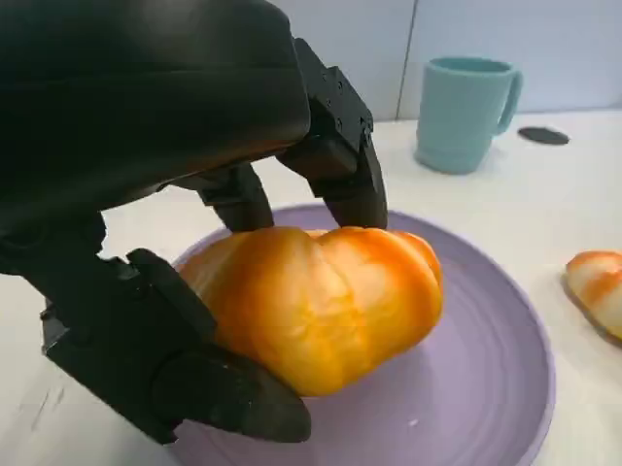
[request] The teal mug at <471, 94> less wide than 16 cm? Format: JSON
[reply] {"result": true}
